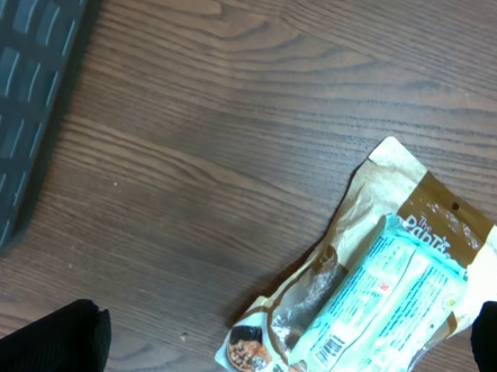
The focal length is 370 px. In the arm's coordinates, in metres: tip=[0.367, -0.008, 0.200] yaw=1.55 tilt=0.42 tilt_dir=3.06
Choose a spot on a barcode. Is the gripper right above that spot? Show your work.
Barcode: at (330, 351)
Spot straight below the gripper: (269, 224)
Gap right in the image: about 0.043 m
Gap up in the image: about -0.082 m
Image right, in the arm's axes = (cos(yaw), sin(yaw)) = (cos(1.55), sin(1.55)) = (0.021, 1.000)
Image up, in the arm's axes = (-sin(yaw), cos(yaw)) = (-1.000, 0.021)
Move = gap right * image right + gap up * image up = 0.043 * (0.021, 1.000) + (-0.082) * (-1.000, 0.021) = (0.083, 0.041) m
Target = tip + move = (0.367, -0.008) + (0.083, 0.041) = (0.450, 0.033) m
Length of the move = sqrt(0.083^2 + 0.041^2) = 0.093 m
Lined up (within 0.02 m)? 0.093 >= 0.02, so no
